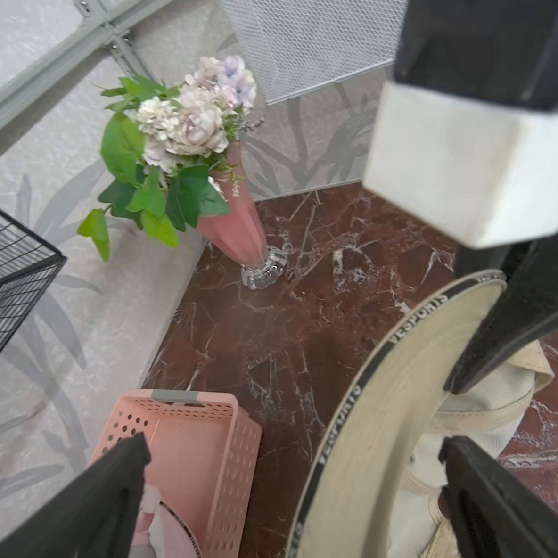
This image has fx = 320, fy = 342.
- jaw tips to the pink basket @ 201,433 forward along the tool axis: 0.247 meters
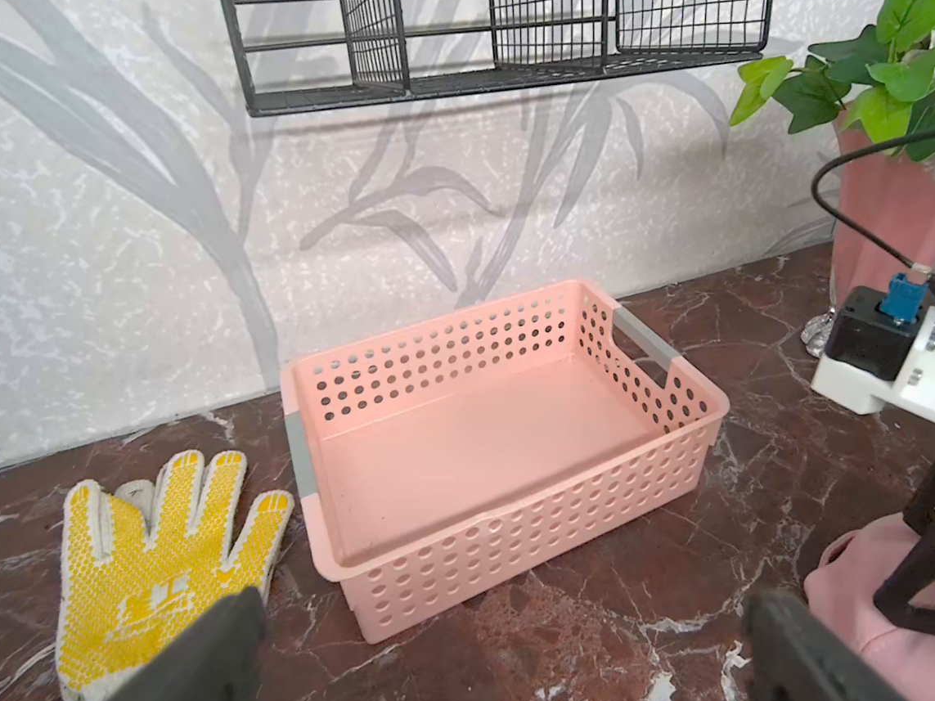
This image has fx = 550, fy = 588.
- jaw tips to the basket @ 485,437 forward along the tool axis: 0.325 meters
